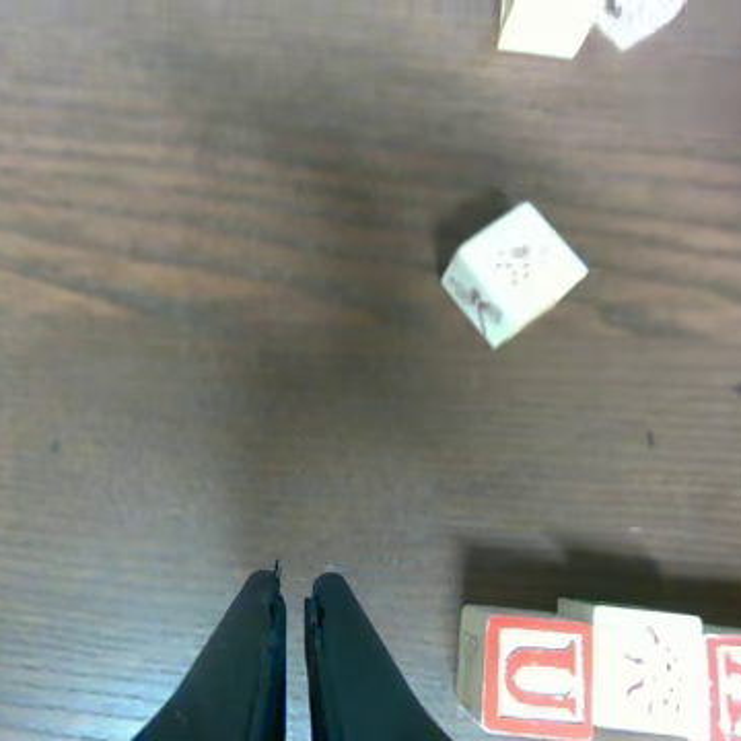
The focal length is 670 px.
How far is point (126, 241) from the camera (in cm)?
24.5
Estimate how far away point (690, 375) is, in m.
0.23
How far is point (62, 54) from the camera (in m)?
0.27
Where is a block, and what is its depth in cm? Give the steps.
Pixel: (513, 270)
Endpoints: (464, 309), (558, 236)
Apparent span = sqrt((558 - 464)^2 + (309 - 236)^2) = 119 px
Physical span: about 3.8 cm
Depth = focal length * physical span / apparent span = 670 * 3.8 / 119 = 21.4 cm
